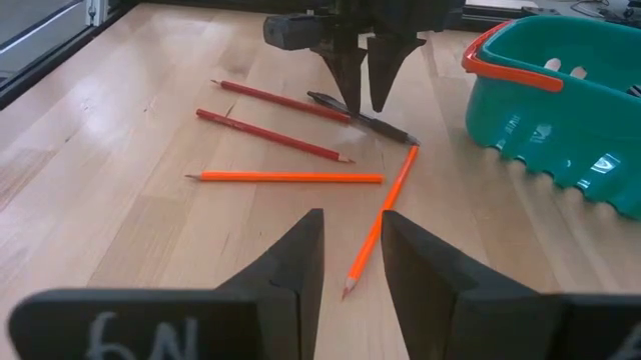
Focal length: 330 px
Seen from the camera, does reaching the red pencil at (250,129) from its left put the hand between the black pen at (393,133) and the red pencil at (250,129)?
no
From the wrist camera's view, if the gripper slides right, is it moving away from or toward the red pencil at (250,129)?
away from
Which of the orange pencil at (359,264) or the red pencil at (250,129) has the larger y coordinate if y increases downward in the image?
the orange pencil
